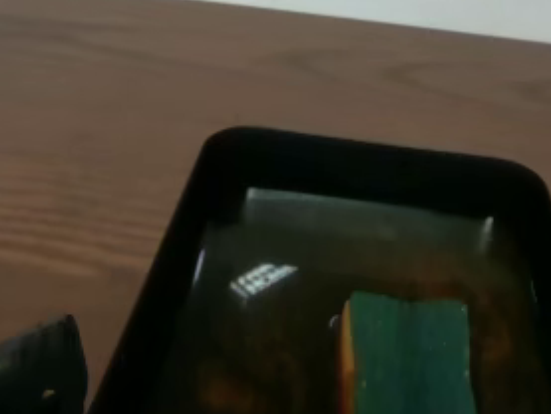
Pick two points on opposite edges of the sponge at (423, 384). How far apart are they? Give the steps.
True span ≈ 4.5 cm
Edge pixels: (355, 385), (471, 384)
Apparent span = sqrt((471 - 355)^2 + (385 - 384)^2) = 116 px
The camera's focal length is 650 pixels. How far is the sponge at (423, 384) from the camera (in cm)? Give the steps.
Depth = focal length * true span / apparent span = 650 * 4.5 / 116 = 25.2 cm
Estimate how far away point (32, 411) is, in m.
0.081
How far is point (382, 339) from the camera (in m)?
0.260
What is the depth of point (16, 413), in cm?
7.8
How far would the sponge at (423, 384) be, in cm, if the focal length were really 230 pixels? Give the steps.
Depth = focal length * true span / apparent span = 230 * 4.5 / 116 = 8.9 cm
